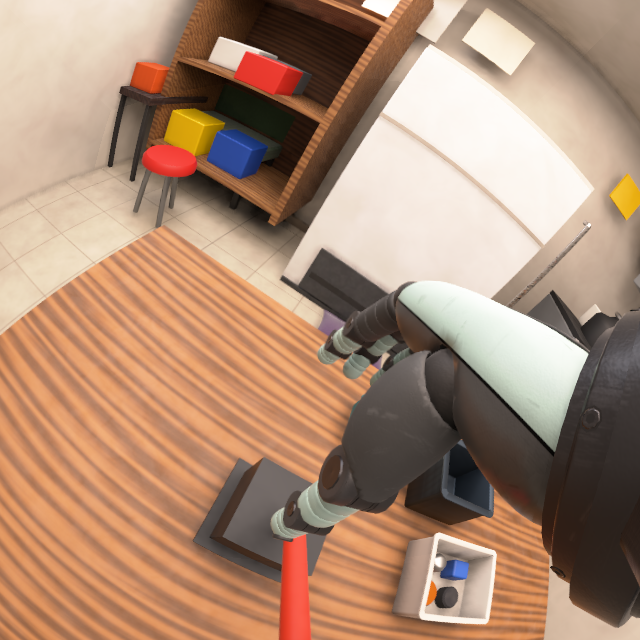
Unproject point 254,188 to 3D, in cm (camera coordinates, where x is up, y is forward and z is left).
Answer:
(101.5, 220.9, 50.6)

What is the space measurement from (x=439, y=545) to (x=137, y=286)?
2.965 ft

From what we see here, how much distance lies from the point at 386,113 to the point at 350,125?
2.577ft

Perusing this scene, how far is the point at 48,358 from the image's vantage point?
0.428m

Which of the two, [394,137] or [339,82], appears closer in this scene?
[394,137]

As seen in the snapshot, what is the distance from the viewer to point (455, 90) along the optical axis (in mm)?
1217

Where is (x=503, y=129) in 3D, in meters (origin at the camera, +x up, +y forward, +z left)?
(1.029, 1.245, -0.992)

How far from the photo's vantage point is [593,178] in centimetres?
175.7

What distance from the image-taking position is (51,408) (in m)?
0.383

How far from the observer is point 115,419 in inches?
17.51

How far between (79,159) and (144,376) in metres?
2.509

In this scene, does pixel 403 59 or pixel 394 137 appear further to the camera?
pixel 403 59

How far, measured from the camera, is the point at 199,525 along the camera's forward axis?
15.99 inches

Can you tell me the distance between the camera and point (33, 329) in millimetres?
436

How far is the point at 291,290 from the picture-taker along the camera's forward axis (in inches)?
89.00

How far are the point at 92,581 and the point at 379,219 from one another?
1976mm

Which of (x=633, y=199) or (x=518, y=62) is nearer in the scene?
(x=518, y=62)

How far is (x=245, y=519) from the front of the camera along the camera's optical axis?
1.160ft

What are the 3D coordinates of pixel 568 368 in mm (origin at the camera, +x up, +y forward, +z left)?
(-9, 45, -47)

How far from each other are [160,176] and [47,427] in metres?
2.741

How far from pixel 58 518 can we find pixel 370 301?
6.668 feet
